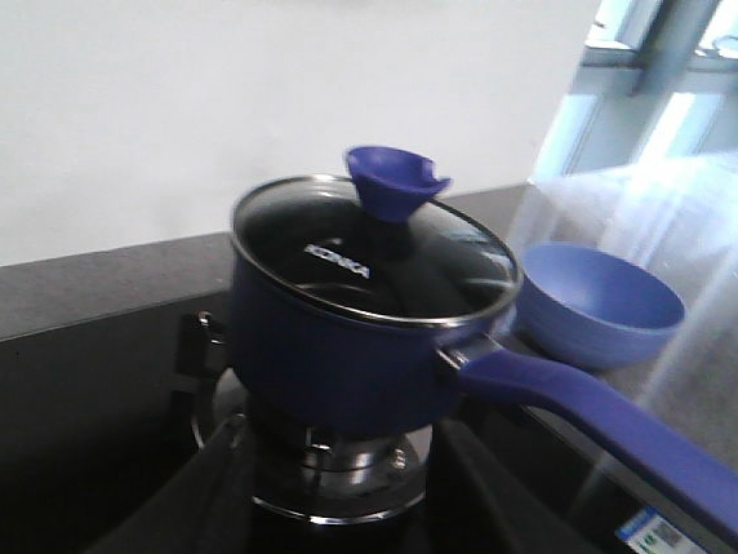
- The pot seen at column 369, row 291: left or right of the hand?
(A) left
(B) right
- B
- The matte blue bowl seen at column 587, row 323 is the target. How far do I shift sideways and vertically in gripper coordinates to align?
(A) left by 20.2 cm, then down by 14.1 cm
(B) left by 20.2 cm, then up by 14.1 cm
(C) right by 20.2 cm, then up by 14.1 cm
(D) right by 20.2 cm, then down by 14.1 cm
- D
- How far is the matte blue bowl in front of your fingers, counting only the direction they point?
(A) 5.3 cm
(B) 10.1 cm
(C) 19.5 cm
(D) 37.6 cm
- D
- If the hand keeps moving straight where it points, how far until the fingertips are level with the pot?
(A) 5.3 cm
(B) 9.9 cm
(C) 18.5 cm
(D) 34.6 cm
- C
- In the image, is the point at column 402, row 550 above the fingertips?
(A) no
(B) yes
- A
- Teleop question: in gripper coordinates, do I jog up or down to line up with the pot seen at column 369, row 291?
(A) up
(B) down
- B
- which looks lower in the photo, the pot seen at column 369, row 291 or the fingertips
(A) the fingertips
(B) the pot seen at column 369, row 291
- A
